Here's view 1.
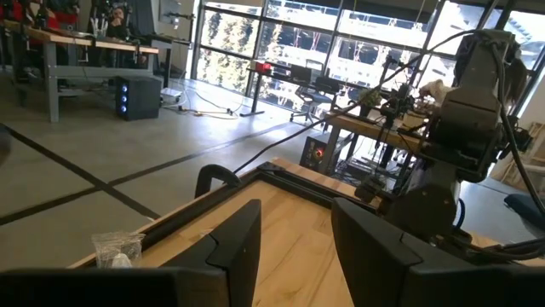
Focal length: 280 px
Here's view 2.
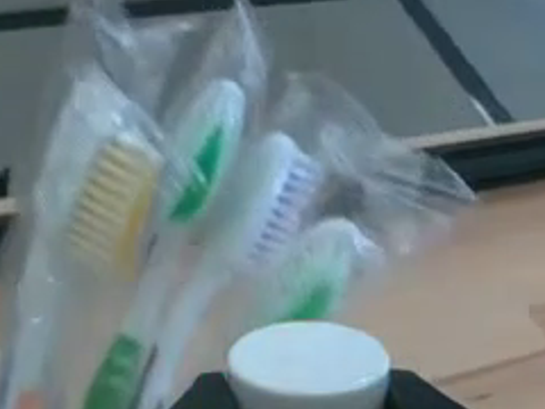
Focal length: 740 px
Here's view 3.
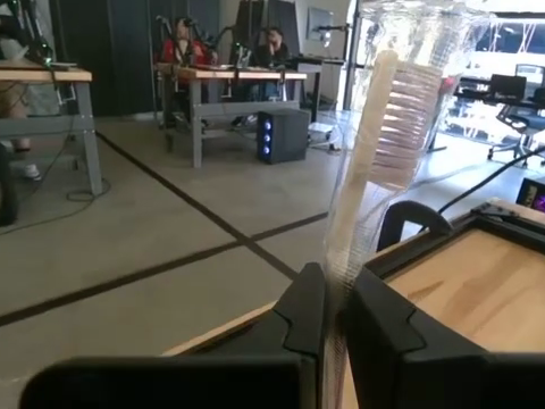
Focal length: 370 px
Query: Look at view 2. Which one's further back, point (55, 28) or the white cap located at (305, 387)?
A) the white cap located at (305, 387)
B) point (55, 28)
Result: B) point (55, 28)
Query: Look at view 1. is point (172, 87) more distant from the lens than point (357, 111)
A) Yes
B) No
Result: A) Yes
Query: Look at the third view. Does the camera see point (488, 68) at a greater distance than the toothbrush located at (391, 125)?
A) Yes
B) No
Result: A) Yes
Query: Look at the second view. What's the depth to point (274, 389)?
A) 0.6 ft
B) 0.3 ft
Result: B) 0.3 ft
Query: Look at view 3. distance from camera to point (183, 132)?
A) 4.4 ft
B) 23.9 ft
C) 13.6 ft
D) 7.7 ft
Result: C) 13.6 ft
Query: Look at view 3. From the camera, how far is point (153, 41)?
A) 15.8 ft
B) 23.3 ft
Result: A) 15.8 ft
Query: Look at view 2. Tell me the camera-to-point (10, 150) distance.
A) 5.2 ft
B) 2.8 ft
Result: A) 5.2 ft
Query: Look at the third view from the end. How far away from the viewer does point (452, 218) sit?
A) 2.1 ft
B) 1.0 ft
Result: B) 1.0 ft
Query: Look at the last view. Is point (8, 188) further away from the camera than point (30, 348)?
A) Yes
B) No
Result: A) Yes
